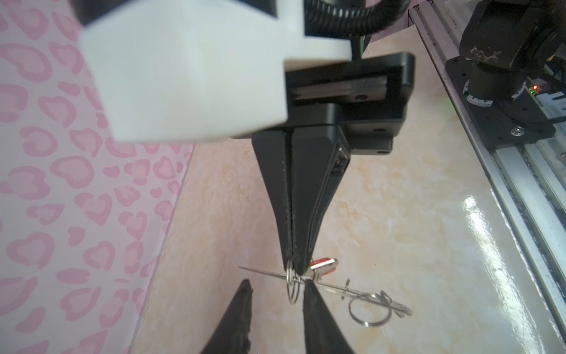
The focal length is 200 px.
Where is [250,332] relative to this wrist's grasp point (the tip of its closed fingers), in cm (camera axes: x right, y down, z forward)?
(-4.3, 20.7, 25.6)

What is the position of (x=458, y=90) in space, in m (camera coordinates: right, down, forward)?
(0.335, -0.147, 0.362)

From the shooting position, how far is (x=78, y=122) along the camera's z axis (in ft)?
1.54

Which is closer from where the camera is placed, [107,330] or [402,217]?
[402,217]

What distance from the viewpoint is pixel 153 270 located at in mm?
556

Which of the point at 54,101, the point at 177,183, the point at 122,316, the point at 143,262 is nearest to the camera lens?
the point at 54,101

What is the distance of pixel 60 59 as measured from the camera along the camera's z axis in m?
0.46

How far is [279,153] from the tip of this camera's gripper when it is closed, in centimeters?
6.3

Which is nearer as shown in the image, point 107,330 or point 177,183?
point 107,330

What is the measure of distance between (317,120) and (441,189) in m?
0.33

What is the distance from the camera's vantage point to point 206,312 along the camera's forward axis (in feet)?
1.34

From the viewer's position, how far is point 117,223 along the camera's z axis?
0.50 m

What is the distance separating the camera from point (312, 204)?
0.325 feet

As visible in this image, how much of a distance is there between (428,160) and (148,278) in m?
0.70

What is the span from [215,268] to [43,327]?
321 millimetres

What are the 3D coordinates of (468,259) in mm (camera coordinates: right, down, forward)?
(258, 103, 264)

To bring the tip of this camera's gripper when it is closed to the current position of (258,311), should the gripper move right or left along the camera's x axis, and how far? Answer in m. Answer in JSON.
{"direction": "left", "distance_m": 0.030}

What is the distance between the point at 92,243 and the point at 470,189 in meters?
0.74

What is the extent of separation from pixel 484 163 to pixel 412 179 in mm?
94

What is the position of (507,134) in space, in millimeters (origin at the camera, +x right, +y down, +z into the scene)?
(347, -59, 296)

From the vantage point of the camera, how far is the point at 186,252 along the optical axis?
1.670 feet

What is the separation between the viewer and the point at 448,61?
1.289ft

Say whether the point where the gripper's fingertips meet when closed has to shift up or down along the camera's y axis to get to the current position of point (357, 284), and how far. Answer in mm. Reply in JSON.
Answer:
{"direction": "down", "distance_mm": 107}

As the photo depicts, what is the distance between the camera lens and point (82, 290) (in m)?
0.43

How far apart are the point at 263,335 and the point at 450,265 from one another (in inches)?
11.93

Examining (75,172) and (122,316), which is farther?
(122,316)

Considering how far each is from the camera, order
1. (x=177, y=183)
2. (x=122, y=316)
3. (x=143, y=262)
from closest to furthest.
(x=122, y=316), (x=143, y=262), (x=177, y=183)
